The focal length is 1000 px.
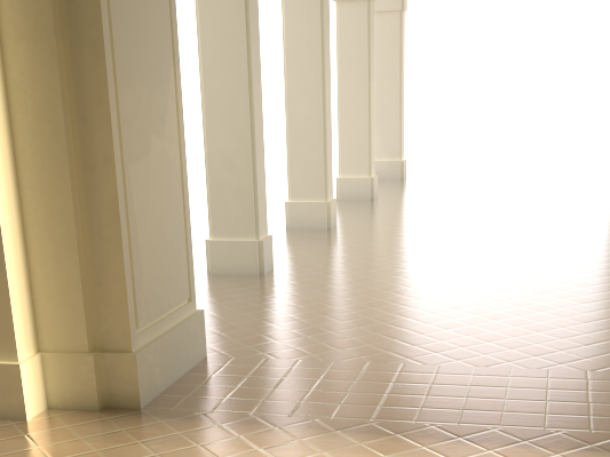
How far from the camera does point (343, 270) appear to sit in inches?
500

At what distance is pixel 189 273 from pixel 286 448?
8.24 ft

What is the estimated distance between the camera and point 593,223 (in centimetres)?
1605

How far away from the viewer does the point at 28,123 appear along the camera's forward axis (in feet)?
23.6

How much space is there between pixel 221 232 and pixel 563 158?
17.5 metres

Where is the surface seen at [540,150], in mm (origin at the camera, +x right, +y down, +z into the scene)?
(7050, -2276, 31051)

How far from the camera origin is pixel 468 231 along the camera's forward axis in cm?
1559

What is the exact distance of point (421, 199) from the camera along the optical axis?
19772 millimetres

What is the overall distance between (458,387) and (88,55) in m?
3.57

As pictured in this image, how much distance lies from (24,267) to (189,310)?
1.66 m

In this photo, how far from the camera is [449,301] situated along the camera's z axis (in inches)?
424

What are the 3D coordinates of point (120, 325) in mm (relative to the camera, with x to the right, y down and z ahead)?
(-1348, 699, 7357)

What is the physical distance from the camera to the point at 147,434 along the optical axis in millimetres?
6798

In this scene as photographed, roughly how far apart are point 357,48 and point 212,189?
7.86 metres

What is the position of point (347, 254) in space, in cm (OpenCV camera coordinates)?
(58, 35, 1386)

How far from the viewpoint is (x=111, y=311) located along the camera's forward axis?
24.1 feet

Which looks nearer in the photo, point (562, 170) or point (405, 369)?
point (405, 369)

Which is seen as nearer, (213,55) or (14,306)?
(14,306)

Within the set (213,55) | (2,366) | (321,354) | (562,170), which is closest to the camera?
(2,366)

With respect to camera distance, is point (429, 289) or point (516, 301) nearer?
point (516, 301)

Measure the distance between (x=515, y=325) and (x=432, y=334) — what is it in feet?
2.88

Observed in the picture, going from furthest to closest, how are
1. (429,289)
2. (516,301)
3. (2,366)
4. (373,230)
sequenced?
(373,230)
(429,289)
(516,301)
(2,366)

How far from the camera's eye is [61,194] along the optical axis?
7205 mm
